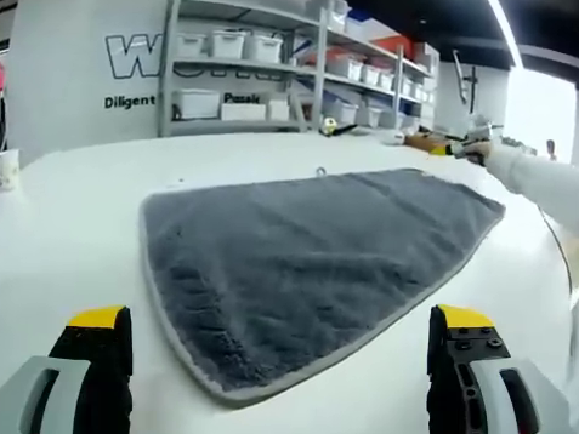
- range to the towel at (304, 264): 0.238 m
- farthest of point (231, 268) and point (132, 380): Point (231, 268)
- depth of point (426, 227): 0.336 m
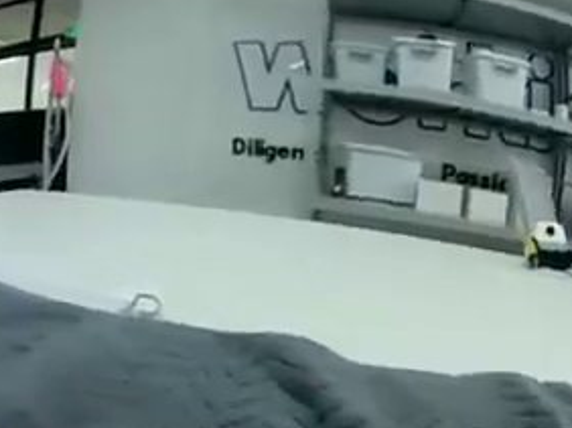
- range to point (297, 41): 2.544 m
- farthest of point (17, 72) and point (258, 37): Point (17, 72)
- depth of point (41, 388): 0.173 m
